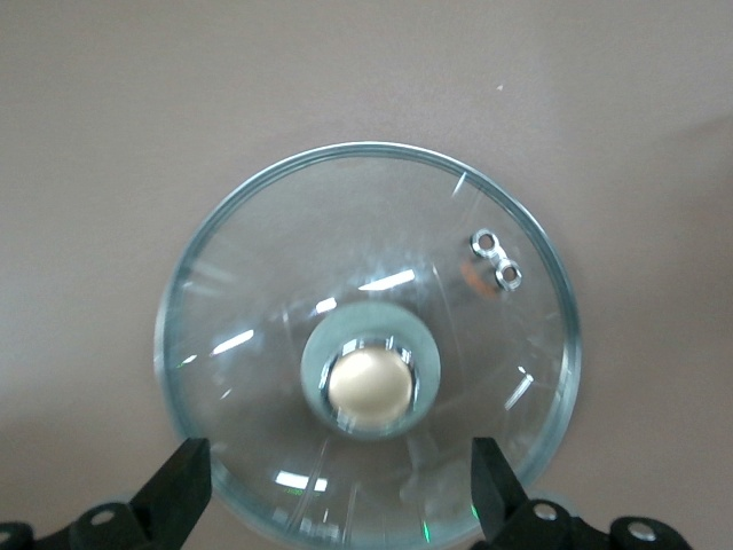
is the knob thinner than 50mm across
Answer yes or no.

Yes.

distance camera the knob
[millimeters] Roughly is fine.

205

